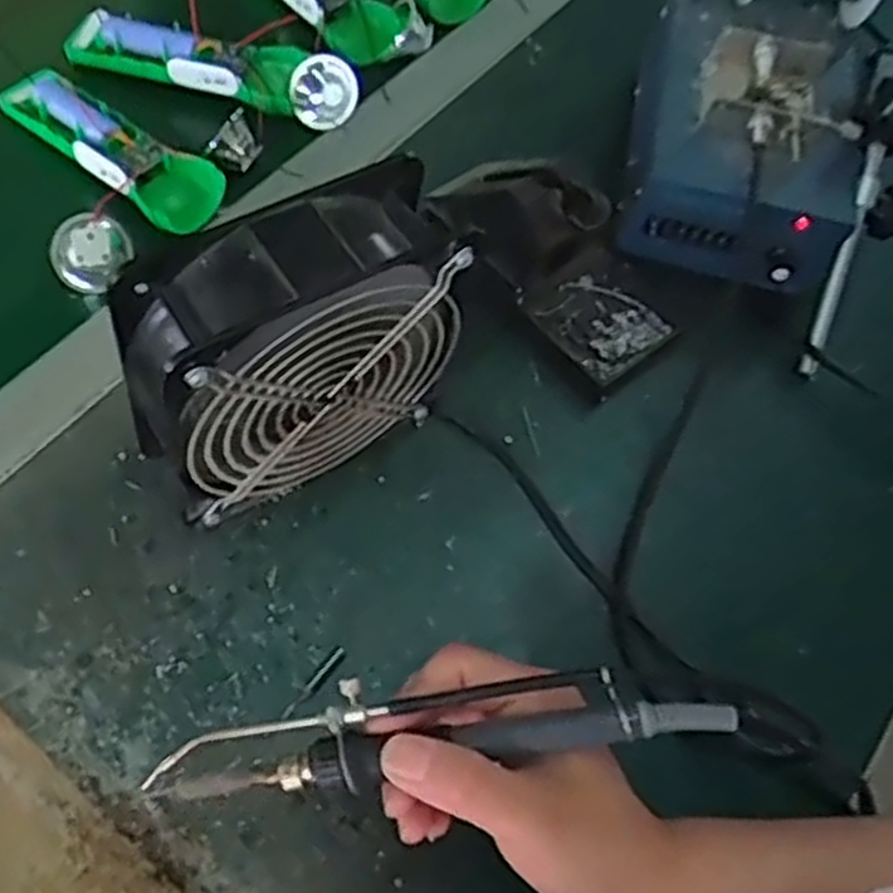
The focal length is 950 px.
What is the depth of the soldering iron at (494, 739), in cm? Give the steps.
Opposite edges: (150, 799), (727, 705)
Real size across the line of sight ~ 20.4 cm
Size in pixels = sqrt((727 - 150)**2 + (799 - 705)**2) = 585 px
Distance = focal length * real size / size in pixels = 950 * 20.4 / 585 = 33.1 cm
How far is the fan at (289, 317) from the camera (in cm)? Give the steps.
Opposite edges: (129, 403), (472, 258)
Real size across the line of sight ~ 17.0 cm
Size in pixels = sqrt((472 - 129)**2 + (403 - 258)**2) = 372 px
Distance = focal length * real size / size in pixels = 950 * 17.0 / 372 = 43.4 cm
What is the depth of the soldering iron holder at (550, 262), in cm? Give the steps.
Opposite edges: (480, 164), (654, 354)
Real size across the line of sight ~ 14.3 cm
Size in pixels = sqrt((654 - 480)**2 + (354 - 164)**2) = 258 px
Distance = focal length * real size / size in pixels = 950 * 14.3 / 258 = 52.7 cm
